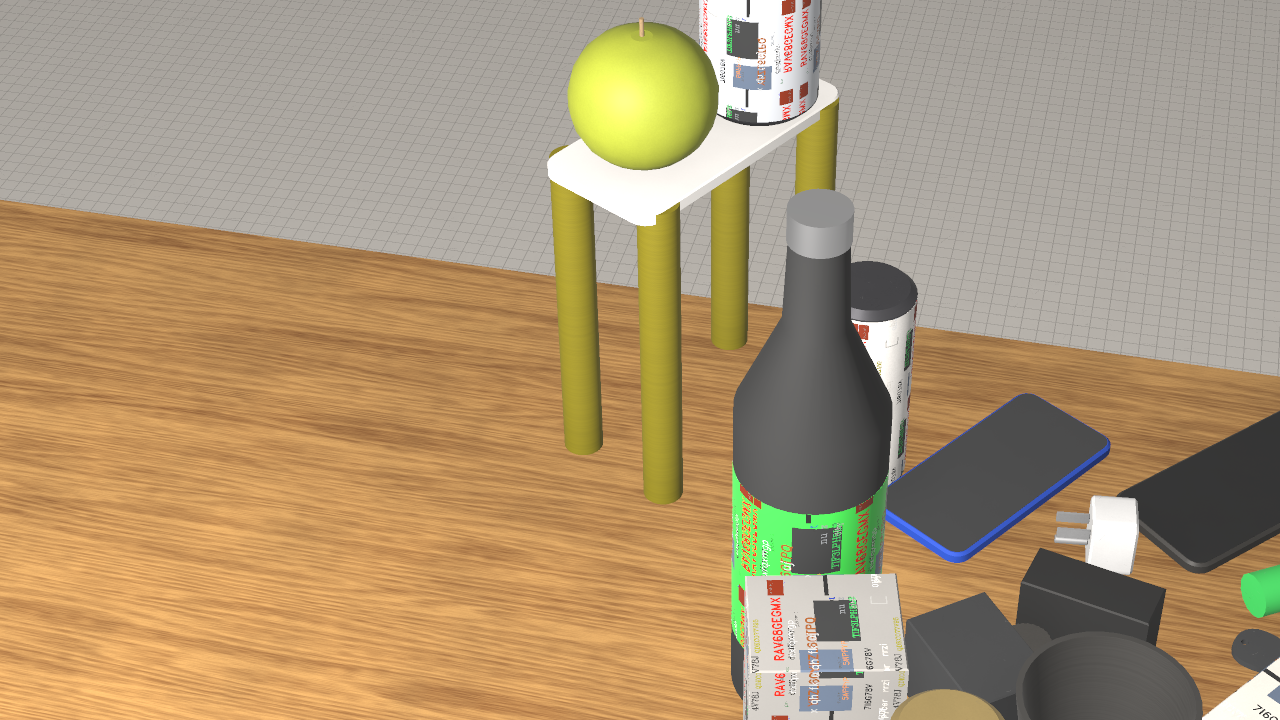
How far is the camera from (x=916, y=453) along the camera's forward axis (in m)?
1.300

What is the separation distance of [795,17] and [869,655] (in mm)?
350

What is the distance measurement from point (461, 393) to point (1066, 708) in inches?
17.39

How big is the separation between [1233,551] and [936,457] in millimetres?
176

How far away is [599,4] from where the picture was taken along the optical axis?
129.55 inches

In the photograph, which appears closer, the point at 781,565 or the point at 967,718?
the point at 967,718

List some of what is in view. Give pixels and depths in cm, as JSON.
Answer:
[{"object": "phone", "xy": [992, 477], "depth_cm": 127.0}, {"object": "box", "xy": [967, 652], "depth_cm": 110.5}]

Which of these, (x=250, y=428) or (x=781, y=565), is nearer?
(x=781, y=565)

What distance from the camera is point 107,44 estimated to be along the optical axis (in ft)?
10.596

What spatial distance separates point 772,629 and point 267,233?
1.933 meters

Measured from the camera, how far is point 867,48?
3178 millimetres

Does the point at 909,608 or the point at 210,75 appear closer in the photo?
the point at 909,608

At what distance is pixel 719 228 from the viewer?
132.1 cm

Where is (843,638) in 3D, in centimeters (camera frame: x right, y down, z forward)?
(9.4, 12.9, 101.8)

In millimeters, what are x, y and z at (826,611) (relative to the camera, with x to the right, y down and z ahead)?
(87, 118, 1032)

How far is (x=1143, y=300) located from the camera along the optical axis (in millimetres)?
2709

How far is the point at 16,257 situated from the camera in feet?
4.820

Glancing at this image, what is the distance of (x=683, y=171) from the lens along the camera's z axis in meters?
1.169
